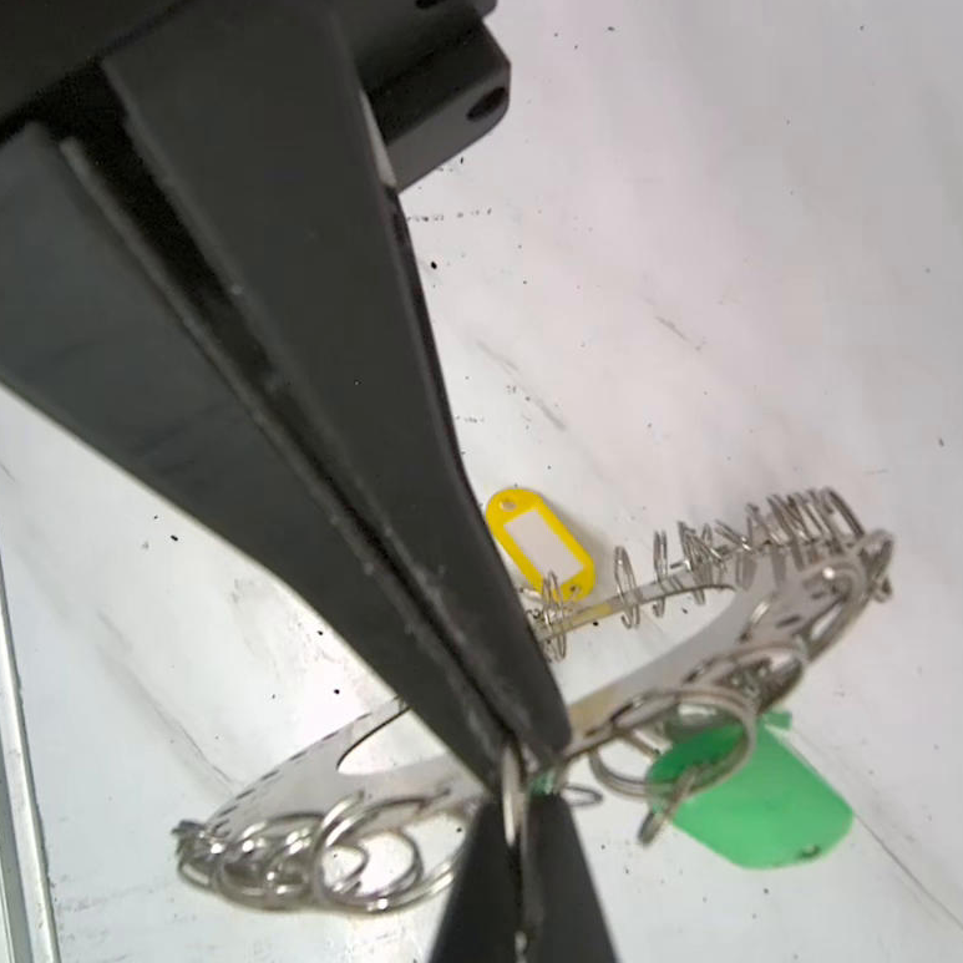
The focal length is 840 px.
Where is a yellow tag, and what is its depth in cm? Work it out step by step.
Location: (522, 521)
Edges: (501, 491), (578, 598)
Size in pixels = √((578 − 501)² + (598 − 491)²) = 132 px
Actual size ≈ 4.5 cm
Depth = focal length × actual size ÷ size in pixels = 840 × 4.5 ÷ 132 = 28.6 cm
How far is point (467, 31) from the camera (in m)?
0.126
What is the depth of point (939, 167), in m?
0.290
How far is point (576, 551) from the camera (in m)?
0.297
